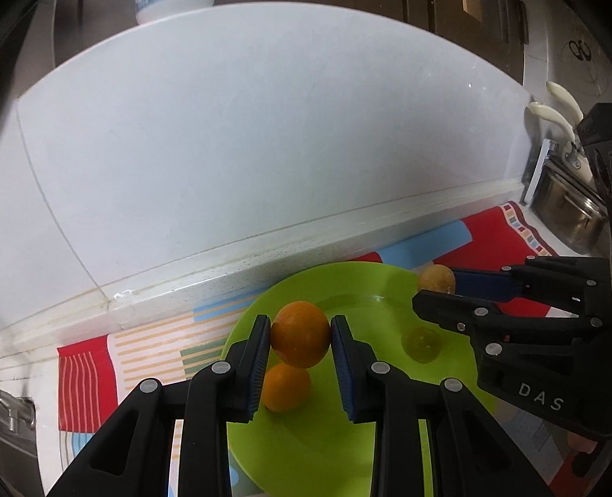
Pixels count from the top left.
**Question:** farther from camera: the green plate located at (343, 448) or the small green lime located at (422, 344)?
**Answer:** small green lime

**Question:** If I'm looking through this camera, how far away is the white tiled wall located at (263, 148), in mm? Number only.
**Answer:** 163

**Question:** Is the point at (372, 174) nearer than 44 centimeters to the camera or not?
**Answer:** Yes

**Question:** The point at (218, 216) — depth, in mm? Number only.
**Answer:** 182

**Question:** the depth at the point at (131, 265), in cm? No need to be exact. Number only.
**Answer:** 17

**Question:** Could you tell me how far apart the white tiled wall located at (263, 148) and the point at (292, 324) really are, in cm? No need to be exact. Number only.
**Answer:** 12

